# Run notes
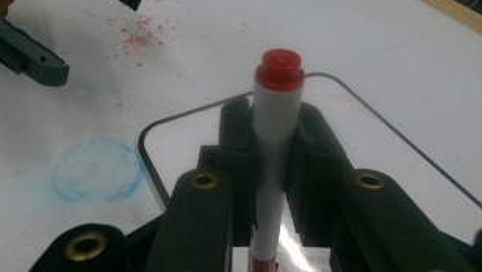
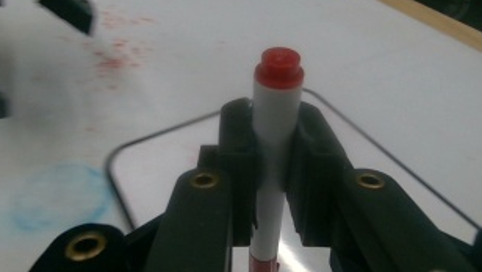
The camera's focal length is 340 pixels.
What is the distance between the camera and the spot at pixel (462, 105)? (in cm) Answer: 27.2
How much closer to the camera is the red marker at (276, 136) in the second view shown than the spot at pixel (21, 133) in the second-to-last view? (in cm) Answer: 11.3
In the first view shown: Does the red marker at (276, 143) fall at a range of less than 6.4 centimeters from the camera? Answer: no
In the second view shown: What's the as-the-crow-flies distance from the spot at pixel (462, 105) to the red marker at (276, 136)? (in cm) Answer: 25.2
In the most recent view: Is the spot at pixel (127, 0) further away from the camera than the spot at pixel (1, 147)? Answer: yes
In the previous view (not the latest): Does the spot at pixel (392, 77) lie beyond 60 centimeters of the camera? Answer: no
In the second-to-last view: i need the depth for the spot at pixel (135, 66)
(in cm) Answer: 25.3
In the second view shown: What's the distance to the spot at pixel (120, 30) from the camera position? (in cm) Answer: 31.2
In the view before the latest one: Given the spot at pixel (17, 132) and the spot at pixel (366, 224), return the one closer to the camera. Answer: spot at pixel (366, 224)
